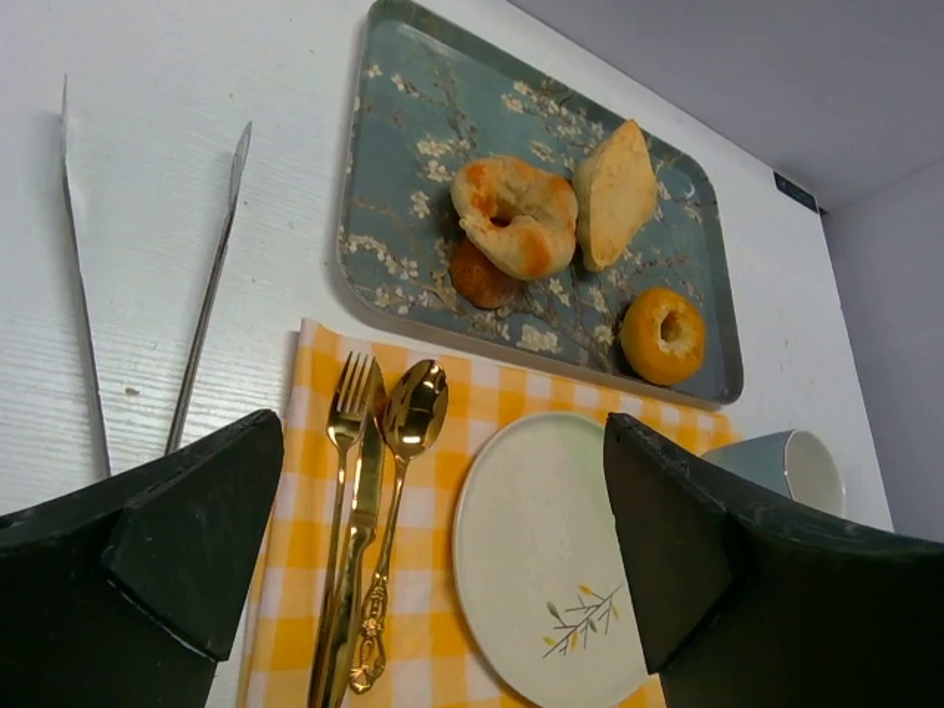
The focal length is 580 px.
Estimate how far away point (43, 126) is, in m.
0.34
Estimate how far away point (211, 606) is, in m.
0.11
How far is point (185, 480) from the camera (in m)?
0.10
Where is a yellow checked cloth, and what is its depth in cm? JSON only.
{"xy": [437, 667], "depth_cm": 35.5}
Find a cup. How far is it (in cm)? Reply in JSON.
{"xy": [791, 463], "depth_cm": 45.9}
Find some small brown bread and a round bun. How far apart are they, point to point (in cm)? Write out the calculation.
Small brown bread: at (480, 280), depth ≈ 44.9 cm
Round bun: at (664, 328), depth ≈ 55.6 cm
Gap in the image plane ≈ 18.3 cm
Depth gap = 55.6 - 44.9 = 10.7 cm
Straight-line distance = √(gap in the image plane² + depth gap²) = √(18.3² + 10.7²) = 21.2 cm
